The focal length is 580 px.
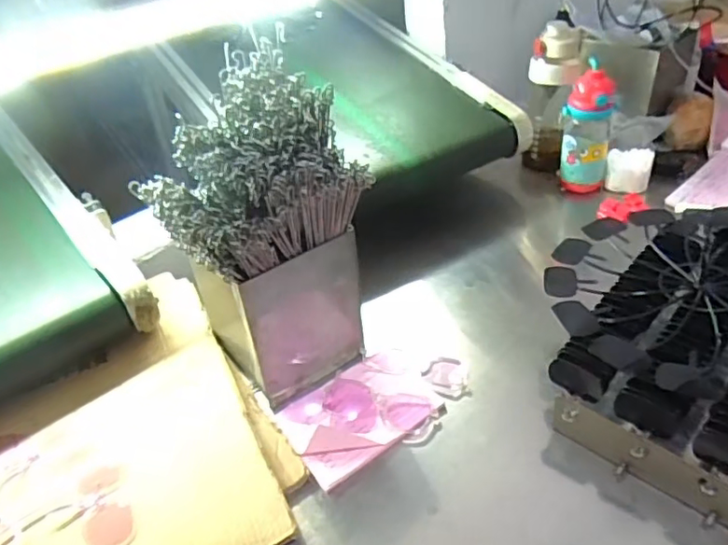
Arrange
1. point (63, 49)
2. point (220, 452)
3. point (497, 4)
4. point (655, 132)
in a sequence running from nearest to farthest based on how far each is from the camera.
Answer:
point (220, 452) < point (655, 132) < point (497, 4) < point (63, 49)

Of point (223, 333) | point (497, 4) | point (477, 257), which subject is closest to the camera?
point (223, 333)

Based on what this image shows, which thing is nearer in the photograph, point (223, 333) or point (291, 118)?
point (291, 118)

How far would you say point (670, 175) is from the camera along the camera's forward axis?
106.6 cm

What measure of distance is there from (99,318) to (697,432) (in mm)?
687

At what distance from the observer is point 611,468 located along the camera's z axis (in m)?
0.610

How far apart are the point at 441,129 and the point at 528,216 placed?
29.0 cm

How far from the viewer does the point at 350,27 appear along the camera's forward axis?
3.896ft

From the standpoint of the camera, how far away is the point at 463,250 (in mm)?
1166

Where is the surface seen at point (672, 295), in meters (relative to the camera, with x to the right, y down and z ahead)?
(0.352, 0.026, 0.667)

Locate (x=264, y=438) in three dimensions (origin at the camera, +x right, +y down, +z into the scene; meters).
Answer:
(-0.113, 0.189, 0.665)

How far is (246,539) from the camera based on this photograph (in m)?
0.570

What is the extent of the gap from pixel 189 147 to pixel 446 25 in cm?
85.7

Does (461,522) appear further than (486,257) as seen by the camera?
No

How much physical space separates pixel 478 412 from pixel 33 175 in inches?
30.06

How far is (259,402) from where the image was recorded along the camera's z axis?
72.8 centimetres

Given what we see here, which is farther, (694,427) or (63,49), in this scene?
(63,49)

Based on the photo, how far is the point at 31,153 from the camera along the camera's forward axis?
0.974m

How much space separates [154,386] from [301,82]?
41.9cm

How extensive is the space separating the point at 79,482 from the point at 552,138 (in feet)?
3.214

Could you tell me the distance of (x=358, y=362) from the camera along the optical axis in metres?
0.775

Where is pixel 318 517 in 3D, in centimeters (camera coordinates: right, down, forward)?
(-4.7, 25.4, 60.5)

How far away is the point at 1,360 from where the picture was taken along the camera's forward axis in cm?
69.6
